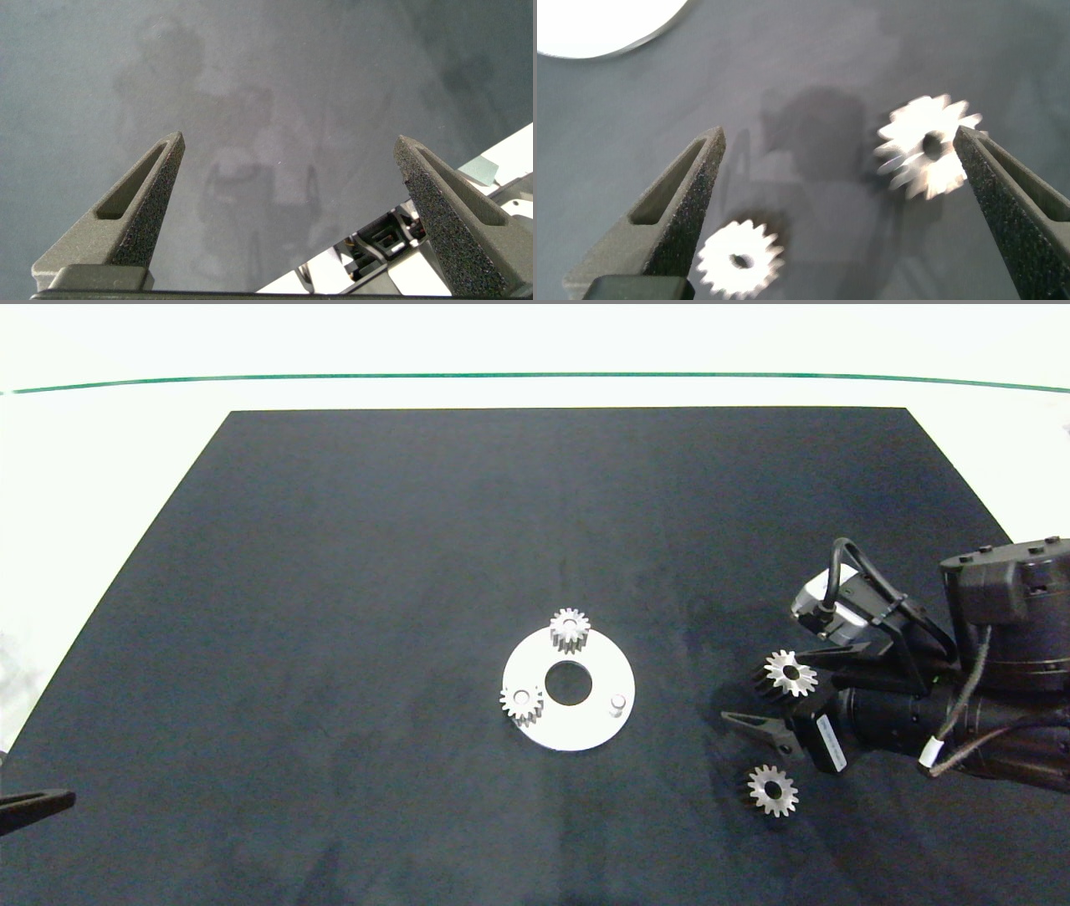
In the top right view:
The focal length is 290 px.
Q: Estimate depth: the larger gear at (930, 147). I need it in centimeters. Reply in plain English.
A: The distance between the lens and the larger gear at (930, 147) is 14.4 centimeters.
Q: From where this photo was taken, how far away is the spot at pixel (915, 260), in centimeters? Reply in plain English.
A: Along the camera's viewing axis, the spot at pixel (915, 260) is 17.7 centimeters out.
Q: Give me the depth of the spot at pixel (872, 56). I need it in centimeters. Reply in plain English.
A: The distance between the lens and the spot at pixel (872, 56) is 16.4 centimeters.
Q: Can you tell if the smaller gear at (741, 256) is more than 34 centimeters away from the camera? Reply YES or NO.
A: NO
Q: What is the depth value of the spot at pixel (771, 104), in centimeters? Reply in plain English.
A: The camera's distance to the spot at pixel (771, 104) comes out to 17.0 centimeters.
